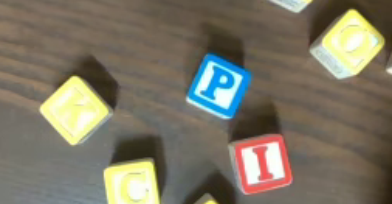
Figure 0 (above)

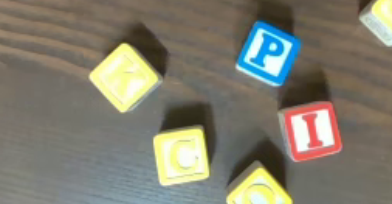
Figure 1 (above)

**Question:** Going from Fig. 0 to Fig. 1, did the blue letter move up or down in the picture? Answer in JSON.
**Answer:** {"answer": "up"}

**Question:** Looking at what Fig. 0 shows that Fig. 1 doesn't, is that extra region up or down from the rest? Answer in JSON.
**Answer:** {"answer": "up"}

